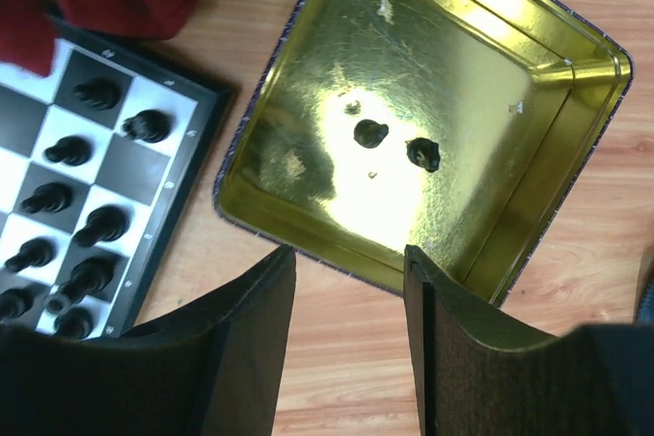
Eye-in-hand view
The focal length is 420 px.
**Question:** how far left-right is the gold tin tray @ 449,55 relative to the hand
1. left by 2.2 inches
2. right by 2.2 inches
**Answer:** 2. right by 2.2 inches

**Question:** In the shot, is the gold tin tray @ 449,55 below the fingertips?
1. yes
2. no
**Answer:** 2. no

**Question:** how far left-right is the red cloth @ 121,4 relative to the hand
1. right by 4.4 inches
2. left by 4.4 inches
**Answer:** 2. left by 4.4 inches

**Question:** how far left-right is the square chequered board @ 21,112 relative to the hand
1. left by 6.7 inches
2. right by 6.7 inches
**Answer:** 1. left by 6.7 inches

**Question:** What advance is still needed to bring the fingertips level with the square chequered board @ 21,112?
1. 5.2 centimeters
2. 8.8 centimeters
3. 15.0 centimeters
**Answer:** 2. 8.8 centimeters

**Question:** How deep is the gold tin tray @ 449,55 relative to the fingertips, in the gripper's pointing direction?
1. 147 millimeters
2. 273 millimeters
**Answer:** 1. 147 millimeters

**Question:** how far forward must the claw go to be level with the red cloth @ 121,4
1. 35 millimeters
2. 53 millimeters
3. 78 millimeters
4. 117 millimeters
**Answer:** 4. 117 millimeters

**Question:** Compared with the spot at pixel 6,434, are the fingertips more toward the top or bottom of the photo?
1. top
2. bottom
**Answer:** 1. top

